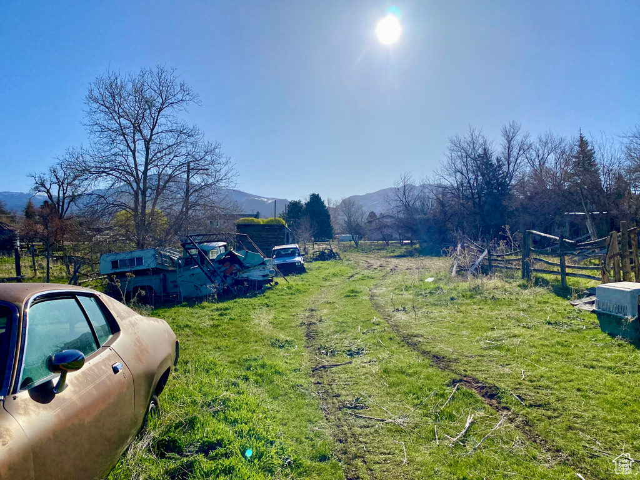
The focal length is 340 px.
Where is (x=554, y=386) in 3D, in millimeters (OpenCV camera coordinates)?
(3135, 1963, 4578)

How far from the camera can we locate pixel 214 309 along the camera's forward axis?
10516 millimetres

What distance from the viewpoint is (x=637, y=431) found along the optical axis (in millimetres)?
3459

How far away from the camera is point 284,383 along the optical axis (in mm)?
5082

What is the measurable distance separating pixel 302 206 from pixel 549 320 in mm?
41571

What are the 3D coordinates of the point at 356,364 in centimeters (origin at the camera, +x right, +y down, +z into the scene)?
(62, 212, 582)

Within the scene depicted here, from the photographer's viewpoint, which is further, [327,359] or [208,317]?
[208,317]

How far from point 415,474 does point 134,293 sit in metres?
11.0

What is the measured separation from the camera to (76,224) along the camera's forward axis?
1420 centimetres

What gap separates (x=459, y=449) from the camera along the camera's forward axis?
3379 mm

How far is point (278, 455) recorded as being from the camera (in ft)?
10.9

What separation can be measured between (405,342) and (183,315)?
6.15m

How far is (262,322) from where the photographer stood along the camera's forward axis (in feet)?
28.8

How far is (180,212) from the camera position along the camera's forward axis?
598 inches

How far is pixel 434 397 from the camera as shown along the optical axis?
447 cm

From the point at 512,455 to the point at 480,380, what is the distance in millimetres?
1757

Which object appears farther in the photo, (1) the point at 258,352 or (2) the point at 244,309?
(2) the point at 244,309

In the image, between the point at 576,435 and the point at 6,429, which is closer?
the point at 6,429

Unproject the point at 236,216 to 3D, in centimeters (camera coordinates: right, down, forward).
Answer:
(-422, -119, 1730)

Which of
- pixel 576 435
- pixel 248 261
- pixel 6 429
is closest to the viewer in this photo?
pixel 6 429

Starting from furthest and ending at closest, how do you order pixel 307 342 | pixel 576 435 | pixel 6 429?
pixel 307 342 → pixel 576 435 → pixel 6 429

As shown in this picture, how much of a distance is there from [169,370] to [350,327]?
4.81 meters

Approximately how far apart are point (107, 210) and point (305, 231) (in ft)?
71.3
